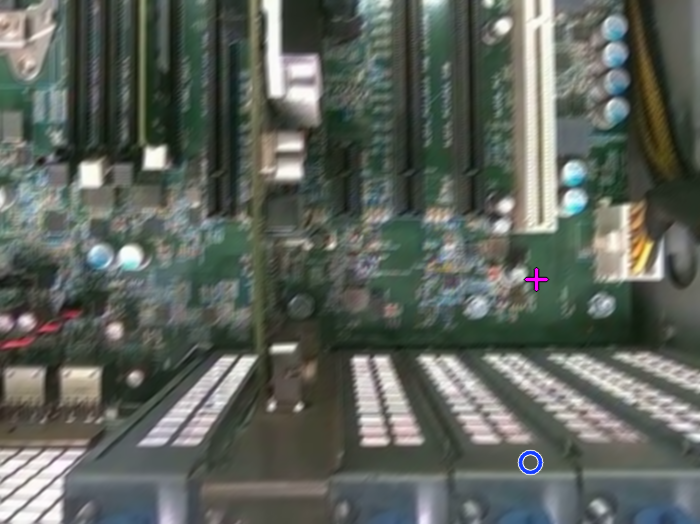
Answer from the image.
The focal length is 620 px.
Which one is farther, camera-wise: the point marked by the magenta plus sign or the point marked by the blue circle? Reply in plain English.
The point marked by the magenta plus sign is the farther one.
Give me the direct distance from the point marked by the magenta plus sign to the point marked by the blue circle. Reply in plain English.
Just about 11.3 cm.
